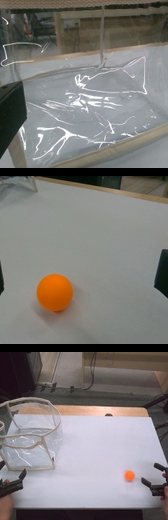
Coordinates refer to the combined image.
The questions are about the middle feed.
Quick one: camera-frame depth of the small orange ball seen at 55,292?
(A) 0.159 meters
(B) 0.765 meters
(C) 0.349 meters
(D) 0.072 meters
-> A
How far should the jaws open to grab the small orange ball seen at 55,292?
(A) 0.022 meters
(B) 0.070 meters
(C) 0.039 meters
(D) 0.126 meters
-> C
